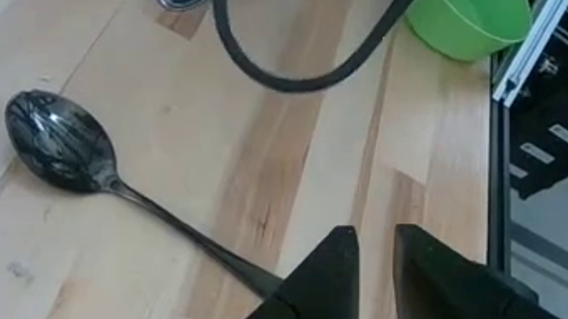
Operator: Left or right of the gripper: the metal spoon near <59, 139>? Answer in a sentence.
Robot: Relative to the gripper, the metal spoon near <59, 139> is on the left.
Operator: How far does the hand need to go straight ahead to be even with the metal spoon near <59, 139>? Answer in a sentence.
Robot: Looking down the gripper's axis, the fingertips are behind the metal spoon near <59, 139> by 5.0 in.
